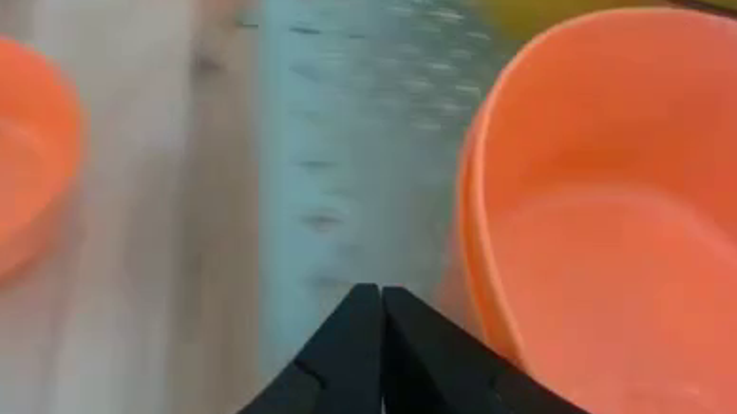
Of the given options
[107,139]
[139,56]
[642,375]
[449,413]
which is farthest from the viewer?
[139,56]

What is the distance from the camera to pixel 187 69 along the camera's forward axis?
33.7 centimetres

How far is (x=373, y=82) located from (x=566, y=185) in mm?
62

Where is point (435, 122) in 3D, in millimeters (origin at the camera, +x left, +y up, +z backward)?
(-18, 23, -171)

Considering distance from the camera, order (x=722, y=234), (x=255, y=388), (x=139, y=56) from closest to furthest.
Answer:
(x=722, y=234), (x=255, y=388), (x=139, y=56)

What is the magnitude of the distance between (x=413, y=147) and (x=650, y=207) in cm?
5.8

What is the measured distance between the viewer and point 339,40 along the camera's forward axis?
0.588 ft

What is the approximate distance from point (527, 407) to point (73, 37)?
1.112 feet

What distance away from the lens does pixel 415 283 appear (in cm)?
14.1

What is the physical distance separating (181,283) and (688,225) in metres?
0.20

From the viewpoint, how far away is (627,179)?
14.5 cm

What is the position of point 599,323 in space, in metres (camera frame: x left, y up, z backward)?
(-0.046, -0.024, -0.128)

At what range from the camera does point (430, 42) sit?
0.619 feet

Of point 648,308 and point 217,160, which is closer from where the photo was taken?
point 648,308

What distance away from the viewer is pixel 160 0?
1.183 ft

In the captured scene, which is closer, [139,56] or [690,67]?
[690,67]

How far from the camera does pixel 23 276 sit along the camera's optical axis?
250 millimetres

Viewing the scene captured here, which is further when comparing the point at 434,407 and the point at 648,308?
the point at 648,308

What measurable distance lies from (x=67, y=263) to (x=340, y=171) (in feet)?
0.55

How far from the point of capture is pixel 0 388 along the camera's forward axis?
0.736 feet

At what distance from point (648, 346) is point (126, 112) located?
0.882ft

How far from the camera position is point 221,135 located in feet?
1.04

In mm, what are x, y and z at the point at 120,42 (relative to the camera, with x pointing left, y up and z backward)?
(140, 93, -335)
